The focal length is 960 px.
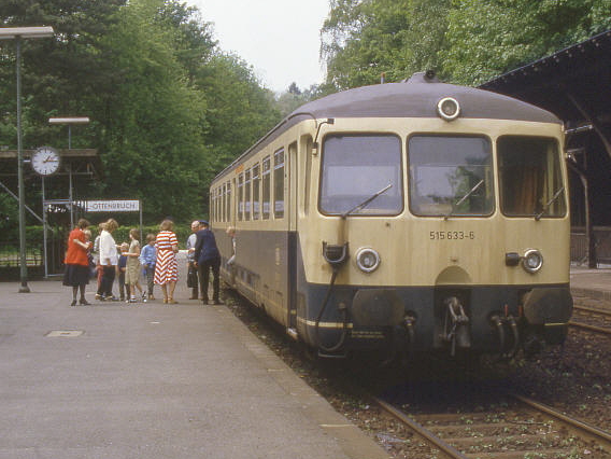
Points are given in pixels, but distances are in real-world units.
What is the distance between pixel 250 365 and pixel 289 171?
2151 mm

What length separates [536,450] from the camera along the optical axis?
22.4 ft

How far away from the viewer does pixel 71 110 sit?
141 ft

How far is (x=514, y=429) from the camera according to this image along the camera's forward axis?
7.58 m

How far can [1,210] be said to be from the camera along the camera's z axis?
1164 inches

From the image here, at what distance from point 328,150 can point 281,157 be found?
179 centimetres

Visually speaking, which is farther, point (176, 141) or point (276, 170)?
point (176, 141)

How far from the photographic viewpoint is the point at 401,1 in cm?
5056

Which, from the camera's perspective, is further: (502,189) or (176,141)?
(176,141)

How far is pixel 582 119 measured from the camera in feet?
82.5

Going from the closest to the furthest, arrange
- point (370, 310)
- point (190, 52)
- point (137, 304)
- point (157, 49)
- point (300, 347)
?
1. point (370, 310)
2. point (300, 347)
3. point (137, 304)
4. point (157, 49)
5. point (190, 52)

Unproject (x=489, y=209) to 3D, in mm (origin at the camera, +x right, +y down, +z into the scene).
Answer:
(1626, -176, 8529)

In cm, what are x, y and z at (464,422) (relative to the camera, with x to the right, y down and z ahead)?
(129, 157, 790)

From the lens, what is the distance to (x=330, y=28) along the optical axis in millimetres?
56238

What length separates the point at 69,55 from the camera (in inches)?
1625

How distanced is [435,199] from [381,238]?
0.64m

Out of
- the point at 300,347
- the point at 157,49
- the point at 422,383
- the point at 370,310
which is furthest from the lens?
the point at 157,49

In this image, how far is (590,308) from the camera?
54.6 feet

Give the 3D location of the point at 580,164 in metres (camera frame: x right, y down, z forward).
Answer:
(7.49, -1.77, 26.39)

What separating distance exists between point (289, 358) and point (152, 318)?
4288 mm

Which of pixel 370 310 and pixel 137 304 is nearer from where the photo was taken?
pixel 370 310

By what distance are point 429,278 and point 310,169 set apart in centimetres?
145

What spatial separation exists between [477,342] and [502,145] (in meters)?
1.78
